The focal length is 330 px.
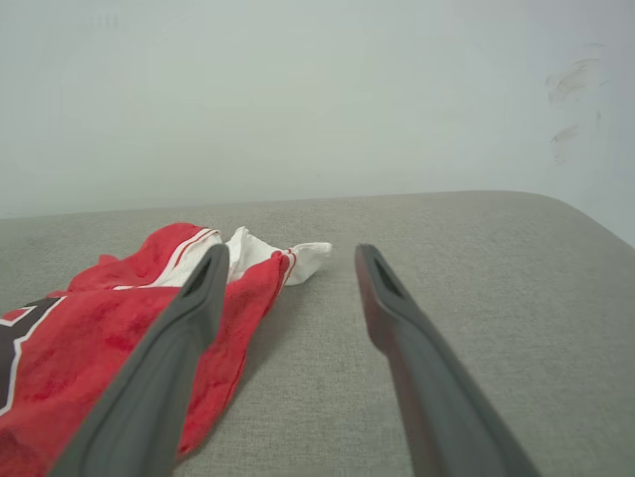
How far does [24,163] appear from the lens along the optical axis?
562 mm

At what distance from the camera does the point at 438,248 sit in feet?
1.102

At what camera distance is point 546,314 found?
265 millimetres

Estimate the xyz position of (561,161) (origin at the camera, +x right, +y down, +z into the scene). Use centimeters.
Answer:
(43.9, -13.9, 61.0)

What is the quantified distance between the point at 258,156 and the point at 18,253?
0.378 meters

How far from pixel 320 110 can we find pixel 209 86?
187 mm

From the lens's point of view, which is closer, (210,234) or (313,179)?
(210,234)

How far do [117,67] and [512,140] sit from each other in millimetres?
678

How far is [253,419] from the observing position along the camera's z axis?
0.197m

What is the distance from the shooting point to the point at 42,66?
0.480 metres

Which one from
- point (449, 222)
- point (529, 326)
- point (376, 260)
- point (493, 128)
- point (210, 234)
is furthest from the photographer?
point (493, 128)

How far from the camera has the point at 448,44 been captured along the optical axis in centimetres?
50.1

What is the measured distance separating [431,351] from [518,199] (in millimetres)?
455

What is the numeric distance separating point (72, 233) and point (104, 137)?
0.244 m

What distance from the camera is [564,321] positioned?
259mm

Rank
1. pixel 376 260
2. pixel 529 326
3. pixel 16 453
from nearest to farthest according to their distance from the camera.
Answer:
pixel 376 260 → pixel 16 453 → pixel 529 326

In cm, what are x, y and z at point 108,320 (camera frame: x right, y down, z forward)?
(-10.9, 4.3, 15.9)

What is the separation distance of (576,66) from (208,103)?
0.596m

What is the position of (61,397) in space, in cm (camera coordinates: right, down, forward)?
(-12.1, 7.5, 13.9)

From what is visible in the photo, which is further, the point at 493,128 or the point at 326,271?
the point at 493,128

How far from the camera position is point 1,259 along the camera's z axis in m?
0.340

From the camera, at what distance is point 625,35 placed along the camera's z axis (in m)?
0.506

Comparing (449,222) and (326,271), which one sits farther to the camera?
(449,222)
